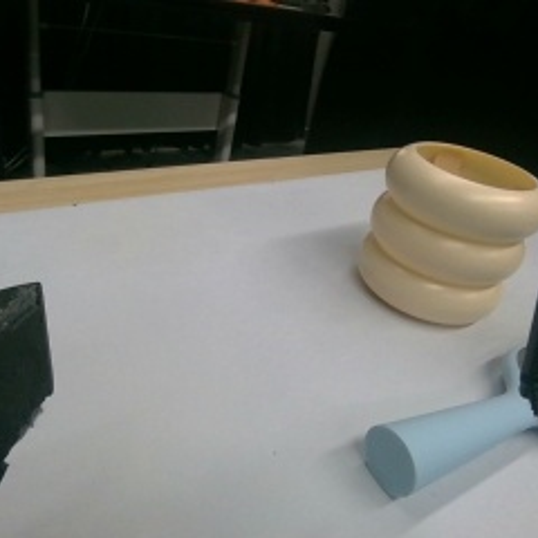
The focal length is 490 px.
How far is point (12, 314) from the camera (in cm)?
7.5
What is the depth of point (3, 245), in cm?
31.7
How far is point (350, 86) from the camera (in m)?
1.628
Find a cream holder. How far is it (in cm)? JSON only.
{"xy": [460, 207], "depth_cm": 28.3}
